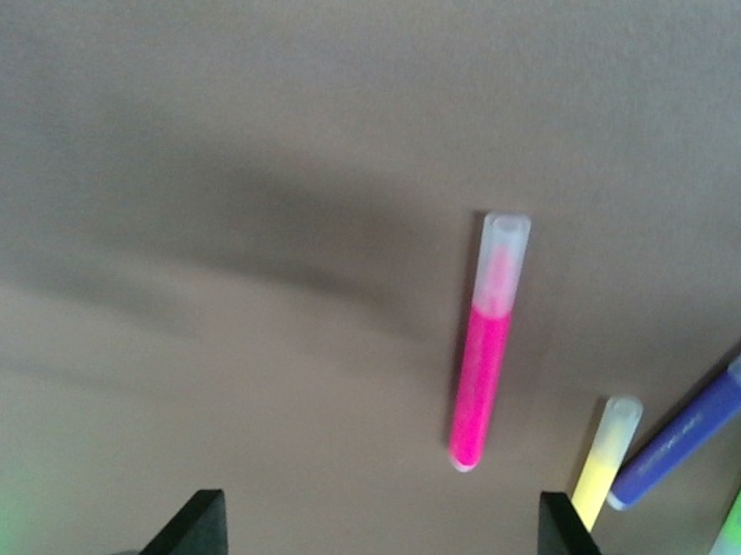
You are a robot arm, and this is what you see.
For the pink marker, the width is 15 millimeters.
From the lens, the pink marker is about 213 millimeters away.
